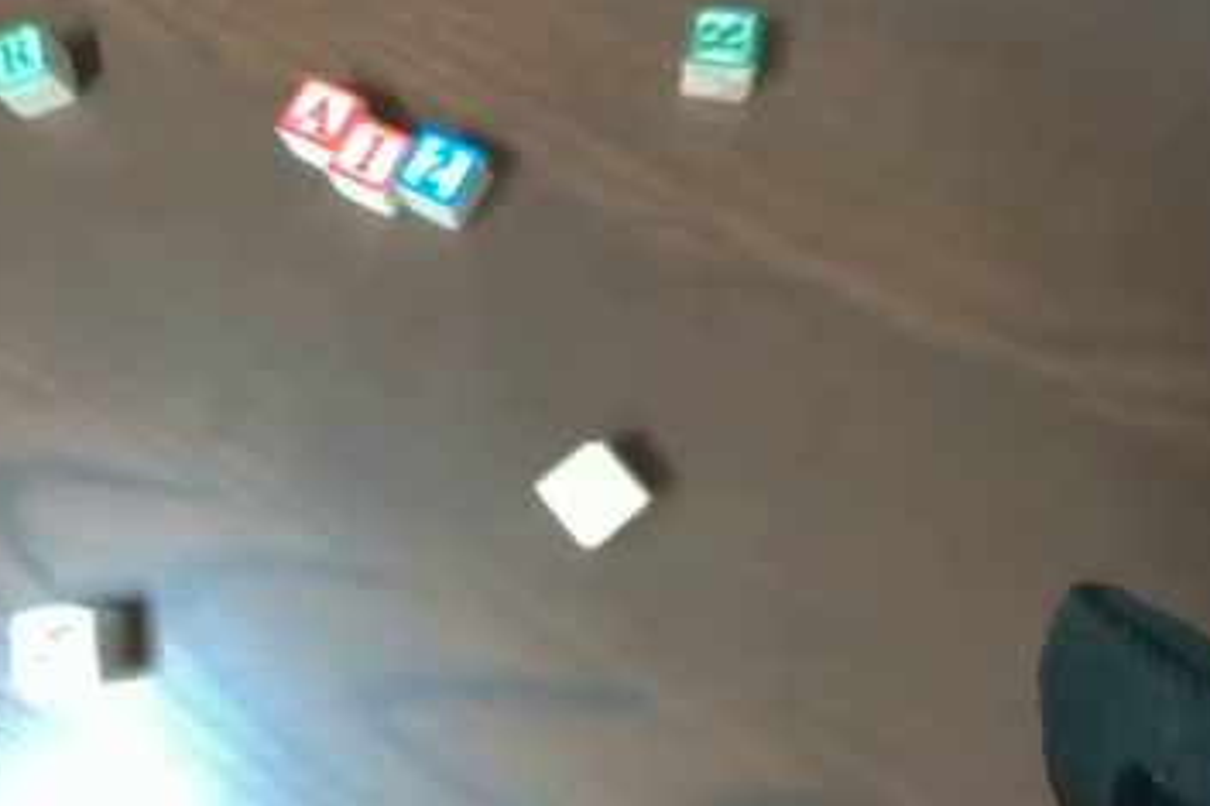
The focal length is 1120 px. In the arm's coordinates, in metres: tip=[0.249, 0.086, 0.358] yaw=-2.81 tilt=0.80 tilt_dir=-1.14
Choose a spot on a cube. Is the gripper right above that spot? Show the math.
Cube: pixel (443, 176)
Where the gripper would land: (583, 692)
Offset right in the picture ≈ -0.053 m
Offset up in the picture ≈ 0.208 m
Picture right, in the arm's axes = (cos(yaw), sin(yaw)) = (cos(-2.81), sin(-2.81)) = (-0.946, -0.326)
Picture up, in the arm's axes = (-sin(yaw), cos(yaw)) = (0.326, -0.946)
Move = offset right × picture right + offset up × picture up = -0.053 × (-0.946, -0.326) + 0.208 × (0.326, -0.946) = (0.118, -0.179) m
Goal = tip + move = (0.249, 0.086) + (0.118, -0.179) = (0.367, -0.093) m
Distance to move = √(0.118² + (-0.179)²) = 0.214 m
Lined up (within 0.02 m)? 0.214 ≥ 0.02, so no
